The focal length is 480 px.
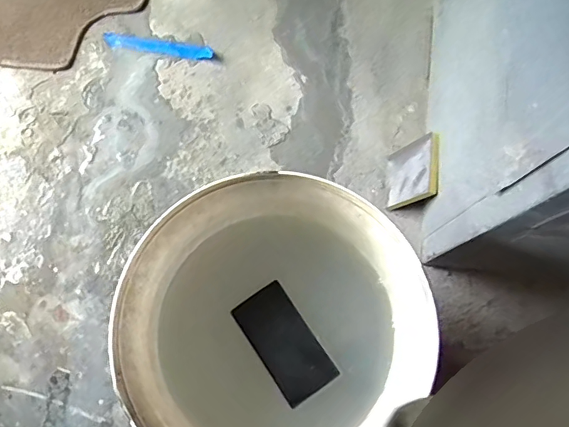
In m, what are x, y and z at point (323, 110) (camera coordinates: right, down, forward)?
(0.070, -0.188, 0.869)

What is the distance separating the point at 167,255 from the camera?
1.711 feet

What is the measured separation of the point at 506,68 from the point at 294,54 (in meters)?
0.476

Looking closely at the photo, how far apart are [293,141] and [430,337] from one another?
0.477 metres

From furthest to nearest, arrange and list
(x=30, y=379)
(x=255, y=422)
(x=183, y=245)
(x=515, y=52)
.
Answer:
(x=255, y=422) → (x=30, y=379) → (x=183, y=245) → (x=515, y=52)

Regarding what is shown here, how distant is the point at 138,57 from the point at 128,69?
1.15 inches

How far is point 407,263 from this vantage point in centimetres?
48.3

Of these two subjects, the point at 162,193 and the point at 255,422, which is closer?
the point at 162,193

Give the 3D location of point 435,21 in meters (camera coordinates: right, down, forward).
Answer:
(0.250, -0.319, 0.799)

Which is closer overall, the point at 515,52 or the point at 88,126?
the point at 515,52

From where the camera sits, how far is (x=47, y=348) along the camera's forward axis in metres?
0.761

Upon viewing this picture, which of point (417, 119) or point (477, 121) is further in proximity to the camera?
point (417, 119)

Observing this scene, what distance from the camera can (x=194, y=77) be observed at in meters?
0.890

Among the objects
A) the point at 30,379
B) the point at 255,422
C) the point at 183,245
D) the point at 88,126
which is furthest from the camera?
the point at 255,422

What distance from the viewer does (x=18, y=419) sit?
73.2 cm

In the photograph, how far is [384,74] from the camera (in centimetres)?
83.7

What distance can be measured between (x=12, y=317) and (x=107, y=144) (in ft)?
1.094

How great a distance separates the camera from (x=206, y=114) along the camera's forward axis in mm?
870

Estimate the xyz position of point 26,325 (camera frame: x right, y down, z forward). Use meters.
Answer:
(-0.426, 0.185, 0.771)

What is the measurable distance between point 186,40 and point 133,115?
183 mm

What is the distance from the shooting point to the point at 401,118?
814 mm

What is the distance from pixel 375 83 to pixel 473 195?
345 millimetres

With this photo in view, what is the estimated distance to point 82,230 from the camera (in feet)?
2.668
